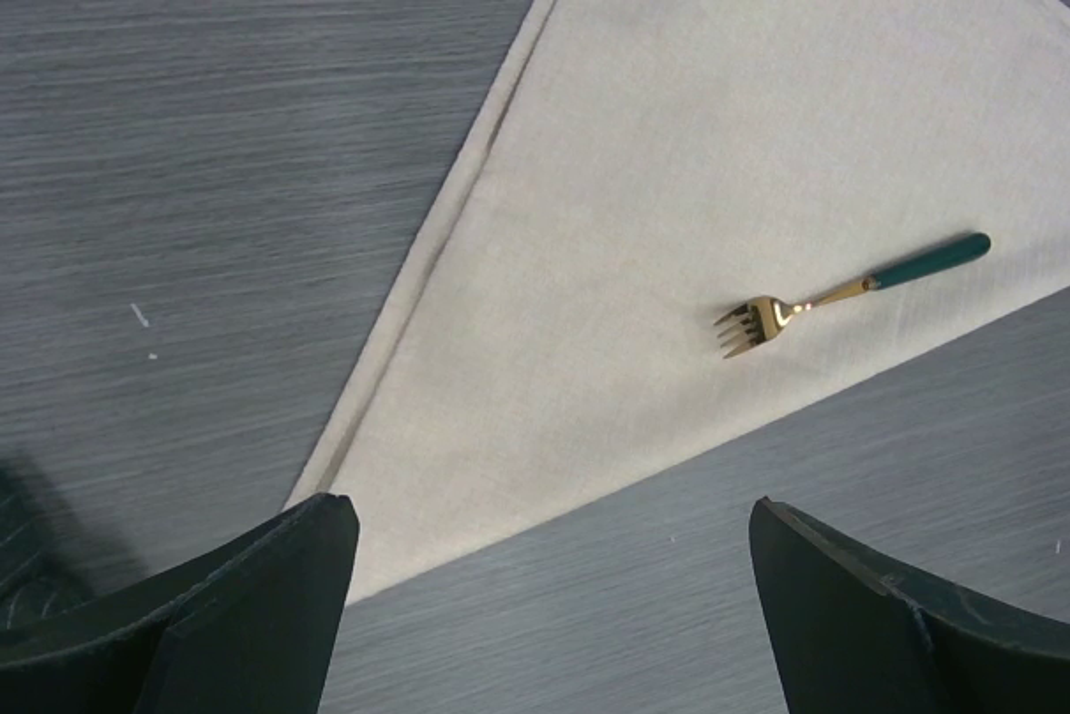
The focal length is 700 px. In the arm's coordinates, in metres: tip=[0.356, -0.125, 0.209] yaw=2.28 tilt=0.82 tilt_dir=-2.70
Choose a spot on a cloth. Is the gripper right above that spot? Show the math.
Cloth: pixel (673, 159)
Where the gripper would land: (446, 429)
Error right in the picture ≈ 0.114 m
Error up in the picture ≈ 0.134 m
Picture right, in the arm's axes = (cos(yaw), sin(yaw)) = (cos(2.28), sin(2.28)) = (-0.651, 0.759)
Picture up, in the arm's axes = (-sin(yaw), cos(yaw)) = (-0.759, -0.651)
Move = error right × picture right + error up × picture up = 0.114 × (-0.651, 0.759) + 0.134 × (-0.759, -0.651) = (-0.176, -0.001) m
New position = tip + move = (0.356, -0.125) + (-0.176, -0.001) = (0.180, -0.126) m
Length of the move = √((-0.176)² + (-0.001)²) = 0.176 m
Lined up (within 0.02 m)? 0.176 ≥ 0.02, so no
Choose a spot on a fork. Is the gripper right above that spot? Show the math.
Fork: pixel (754, 322)
Where the gripper would land: (446, 429)
Error right in the picture ≈ 0.164 m
Error up in the picture ≈ 0.054 m
Picture right, in the arm's axes = (cos(yaw), sin(yaw)) = (cos(2.28), sin(2.28)) = (-0.651, 0.759)
Picture up, in the arm's axes = (-sin(yaw), cos(yaw)) = (-0.759, -0.651)
Move = error right × picture right + error up × picture up = 0.164 × (-0.651, 0.759) + 0.054 × (-0.759, -0.651) = (-0.148, 0.089) m
New position = tip + move = (0.356, -0.125) + (-0.148, 0.089) = (0.208, -0.036) m
Length of the move = √((-0.148)² + 0.089²) = 0.173 m
Lined up (within 0.02 m)? 0.173 ≥ 0.02, so no
